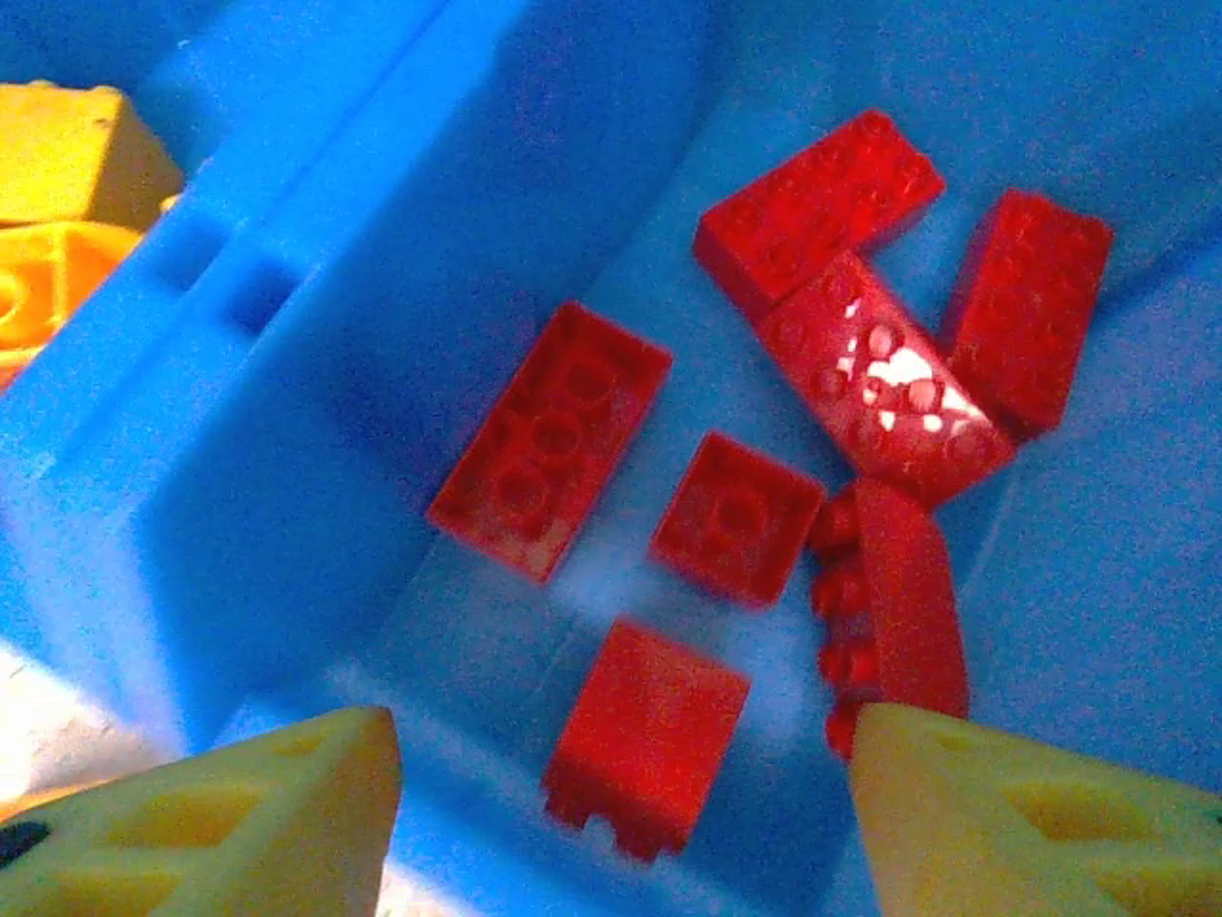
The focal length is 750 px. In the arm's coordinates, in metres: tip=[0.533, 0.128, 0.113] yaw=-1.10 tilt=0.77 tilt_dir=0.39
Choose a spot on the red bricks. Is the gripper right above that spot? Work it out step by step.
Red bricks: at (556, 440)
Where the gripper would land: (602, 728)
Error right in the image ≈ -0.010 m
Error up in the image ≈ 0.066 m
Image right, in the arm's axes = (cos(yaw), sin(yaw)) = (cos(-1.10), sin(-1.10)) = (0.454, -0.891)
Image up, in the arm's axes = (-sin(yaw), cos(yaw)) = (0.891, 0.454)
Move = error right · image right + error up · image up = -0.010 · (0.454, -0.891) + 0.066 · (0.891, 0.454) = (0.054, 0.039) m
Target = tip + move = (0.533, 0.128) + (0.054, 0.039) = (0.587, 0.167) m
Distance to move = √(0.054² + 0.039²) = 0.067 m
Lined up (within 0.02 m)? 0.067 ≥ 0.02, so no
